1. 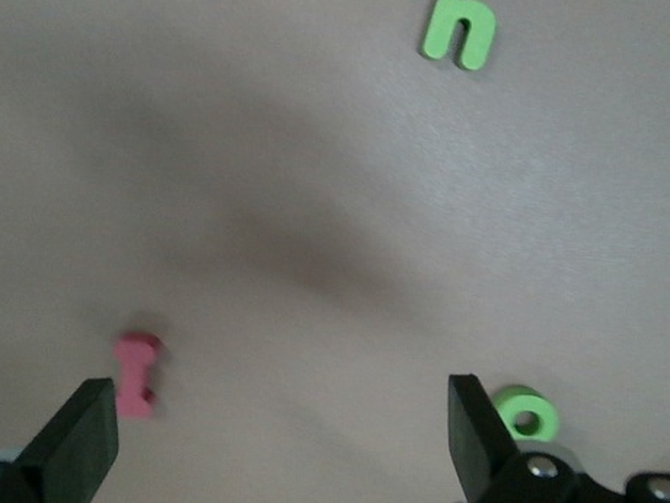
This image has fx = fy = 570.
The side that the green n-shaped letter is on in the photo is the right.
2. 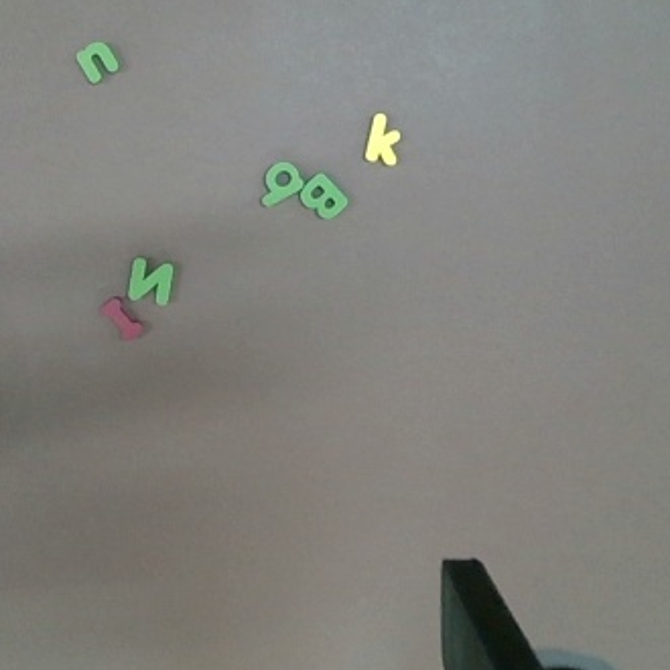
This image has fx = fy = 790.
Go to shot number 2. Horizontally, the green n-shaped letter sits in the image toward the left.
